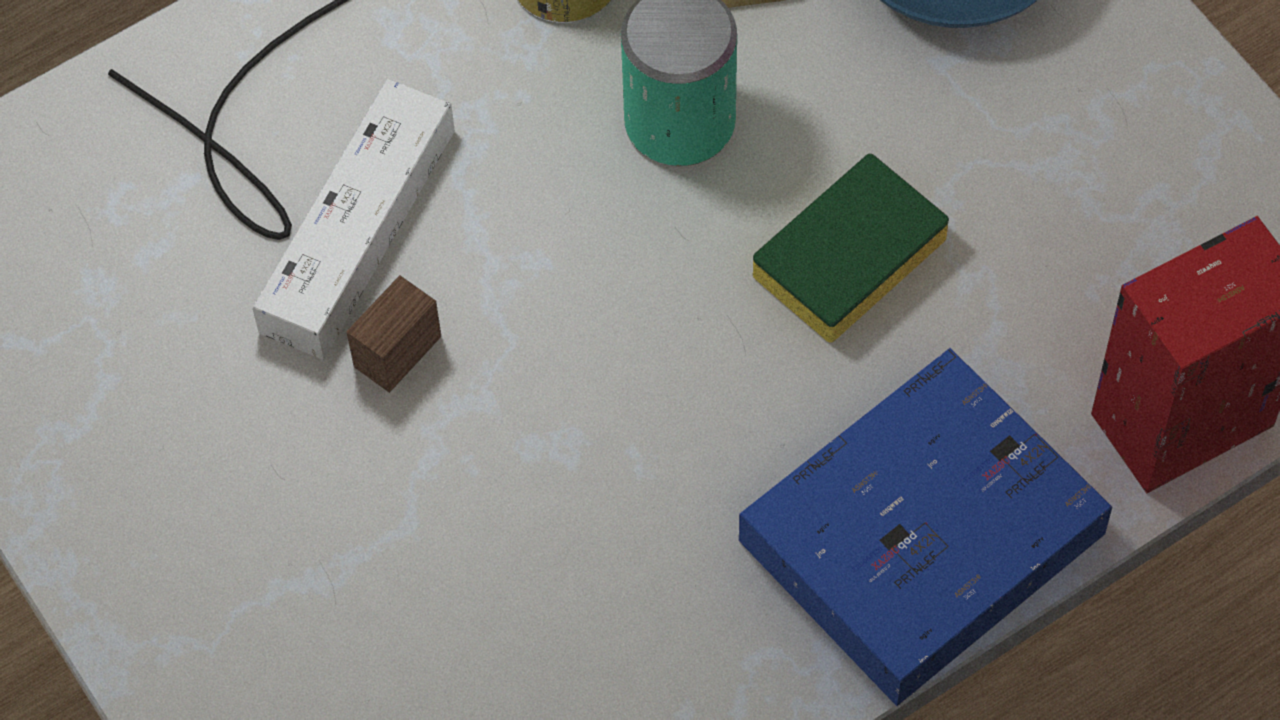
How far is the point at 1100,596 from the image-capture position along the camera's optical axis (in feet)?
9.543

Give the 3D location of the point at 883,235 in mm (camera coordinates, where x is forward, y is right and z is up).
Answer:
(2075, 156, 80)

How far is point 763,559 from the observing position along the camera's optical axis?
1.989 meters

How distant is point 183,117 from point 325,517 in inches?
12.23

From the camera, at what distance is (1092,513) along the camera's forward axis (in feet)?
6.453

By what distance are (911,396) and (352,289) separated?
36.5cm

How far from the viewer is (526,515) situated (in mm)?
2019

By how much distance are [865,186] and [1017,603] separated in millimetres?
298

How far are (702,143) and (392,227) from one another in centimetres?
20.9

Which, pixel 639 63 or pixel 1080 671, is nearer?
pixel 639 63

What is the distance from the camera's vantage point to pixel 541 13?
2179 millimetres

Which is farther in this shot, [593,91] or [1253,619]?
[1253,619]

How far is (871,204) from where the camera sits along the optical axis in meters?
2.086

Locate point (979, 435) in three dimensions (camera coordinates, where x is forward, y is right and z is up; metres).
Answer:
(1.992, 0.209, -0.046)

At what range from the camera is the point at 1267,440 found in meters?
2.034

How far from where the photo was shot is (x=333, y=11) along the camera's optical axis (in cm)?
219.6
